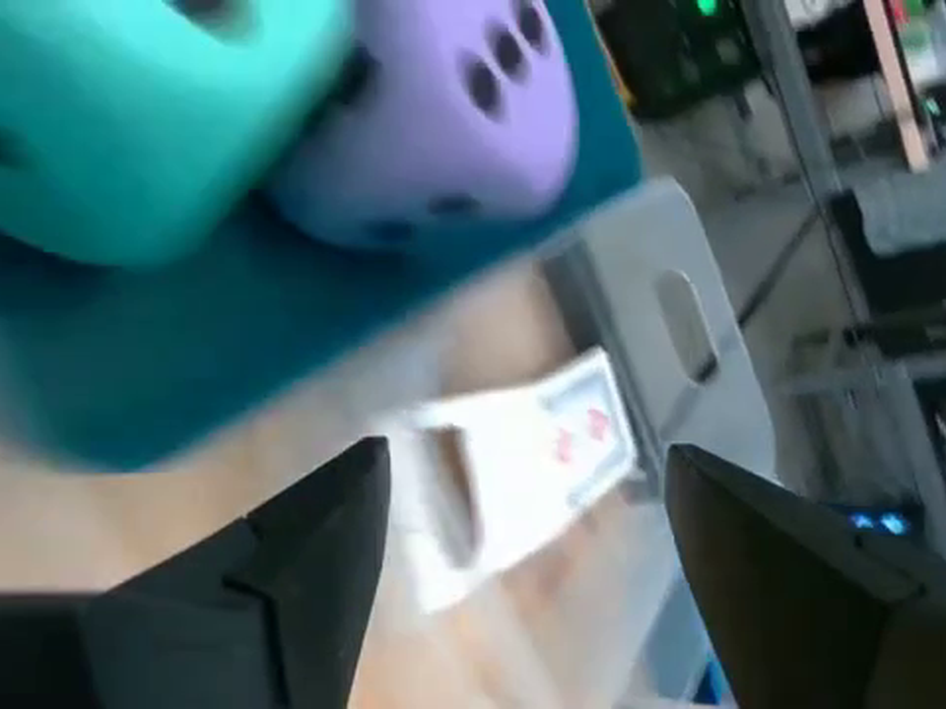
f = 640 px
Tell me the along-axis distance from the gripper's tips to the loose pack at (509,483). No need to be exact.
Looks like 10 cm.
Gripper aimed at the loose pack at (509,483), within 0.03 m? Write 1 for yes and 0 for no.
0
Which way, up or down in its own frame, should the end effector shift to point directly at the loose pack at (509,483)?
Move down.
